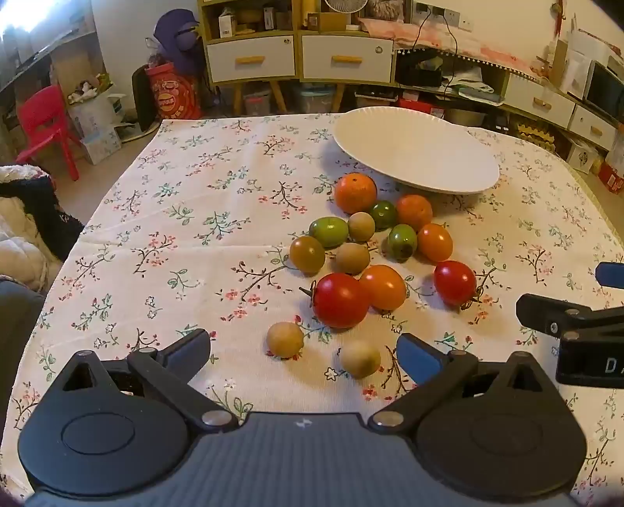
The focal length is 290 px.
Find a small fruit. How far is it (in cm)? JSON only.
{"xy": [356, 190], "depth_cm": 26.7}
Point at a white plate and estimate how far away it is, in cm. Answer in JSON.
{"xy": [421, 150], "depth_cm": 35.5}
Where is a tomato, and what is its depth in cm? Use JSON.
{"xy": [453, 279], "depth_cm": 20.2}
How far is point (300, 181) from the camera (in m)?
0.323
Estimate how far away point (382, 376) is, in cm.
18.9
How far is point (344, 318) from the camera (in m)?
0.199
